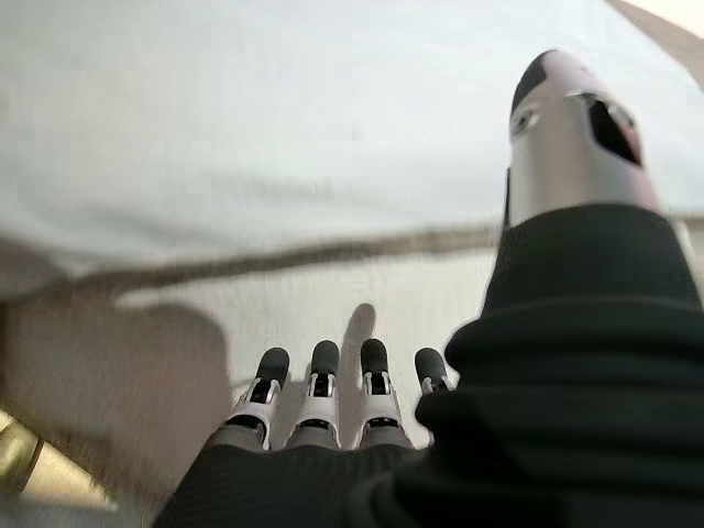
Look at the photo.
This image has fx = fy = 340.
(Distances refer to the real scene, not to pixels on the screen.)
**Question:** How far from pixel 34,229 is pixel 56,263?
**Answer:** 24 millimetres

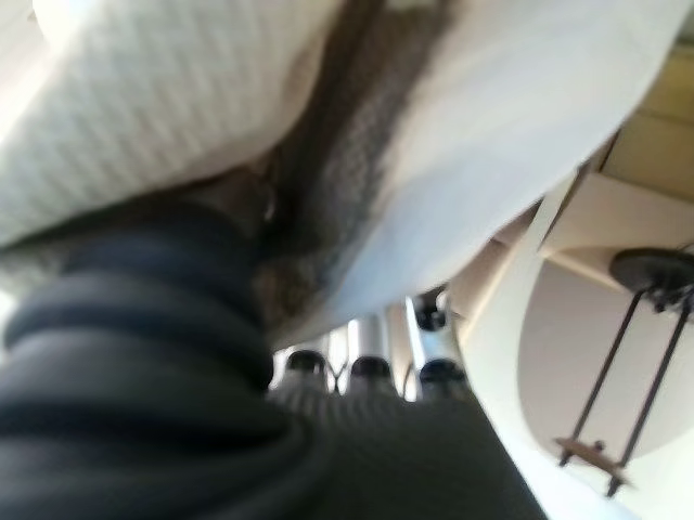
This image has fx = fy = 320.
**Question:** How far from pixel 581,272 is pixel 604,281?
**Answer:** 46 millimetres

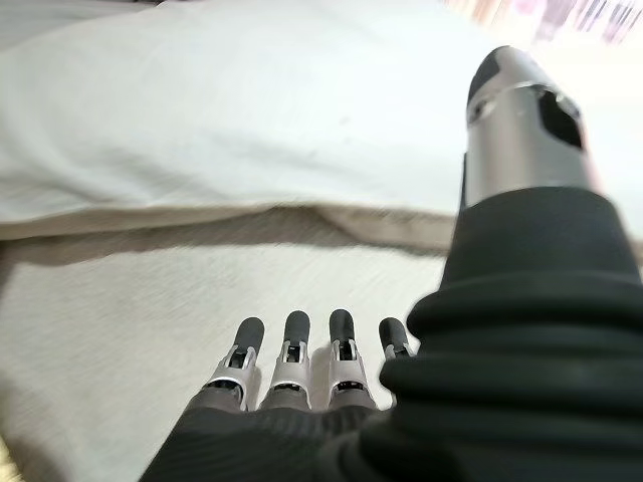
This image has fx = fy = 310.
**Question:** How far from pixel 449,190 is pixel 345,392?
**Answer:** 167 millimetres

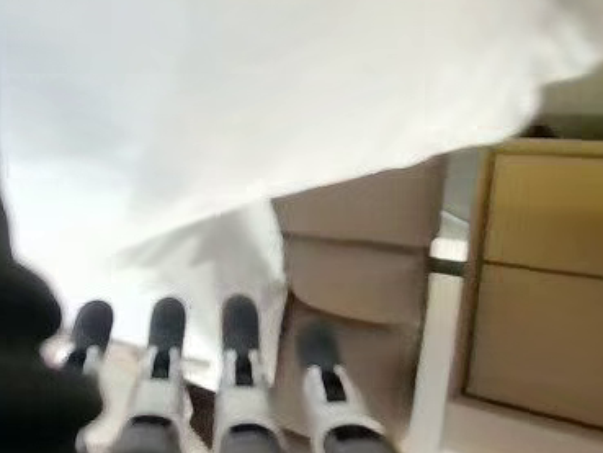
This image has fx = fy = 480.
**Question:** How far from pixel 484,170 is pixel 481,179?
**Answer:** 10 millimetres

